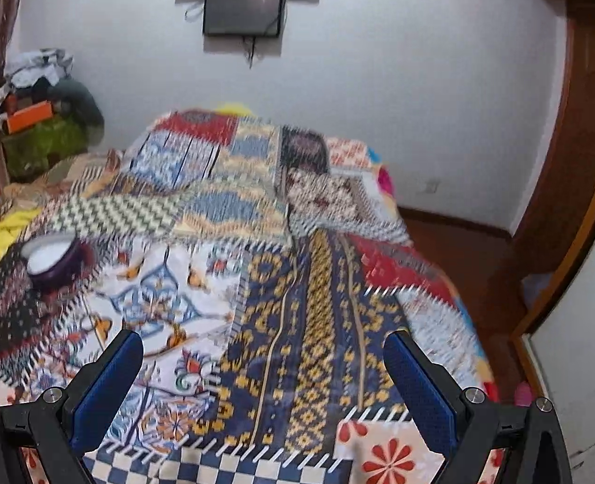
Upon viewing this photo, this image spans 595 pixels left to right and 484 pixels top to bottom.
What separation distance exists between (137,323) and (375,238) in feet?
1.400

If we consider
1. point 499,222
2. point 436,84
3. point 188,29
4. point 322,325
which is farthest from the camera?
point 499,222

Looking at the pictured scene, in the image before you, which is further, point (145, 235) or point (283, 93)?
point (283, 93)

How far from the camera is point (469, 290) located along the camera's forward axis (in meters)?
1.350

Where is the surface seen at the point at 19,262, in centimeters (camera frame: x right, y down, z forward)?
(-42.4, 2.7, 29.0)

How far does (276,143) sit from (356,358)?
71.8cm

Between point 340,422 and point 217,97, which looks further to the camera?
point 217,97

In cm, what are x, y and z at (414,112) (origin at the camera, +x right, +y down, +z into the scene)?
(69.1, -73.9, 144.6)

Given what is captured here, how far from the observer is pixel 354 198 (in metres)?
0.709

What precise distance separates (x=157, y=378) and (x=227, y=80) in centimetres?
154.1

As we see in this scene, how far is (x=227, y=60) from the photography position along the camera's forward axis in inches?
50.99

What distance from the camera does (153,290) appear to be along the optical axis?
1.019ft

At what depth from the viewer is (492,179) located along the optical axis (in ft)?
5.403

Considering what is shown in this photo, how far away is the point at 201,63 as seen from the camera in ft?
4.248

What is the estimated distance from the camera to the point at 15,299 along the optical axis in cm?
23.6

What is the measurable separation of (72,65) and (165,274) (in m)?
1.837

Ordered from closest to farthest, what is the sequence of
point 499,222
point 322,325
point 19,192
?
point 322,325 < point 19,192 < point 499,222

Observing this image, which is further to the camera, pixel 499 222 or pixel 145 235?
pixel 499 222

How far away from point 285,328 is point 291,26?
4.974 ft

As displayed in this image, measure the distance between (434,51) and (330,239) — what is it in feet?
5.047

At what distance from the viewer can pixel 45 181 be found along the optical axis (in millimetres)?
847

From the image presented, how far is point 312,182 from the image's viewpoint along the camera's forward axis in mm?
744

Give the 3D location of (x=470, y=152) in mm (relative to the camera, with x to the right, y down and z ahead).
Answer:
(1126, -574, 1554)
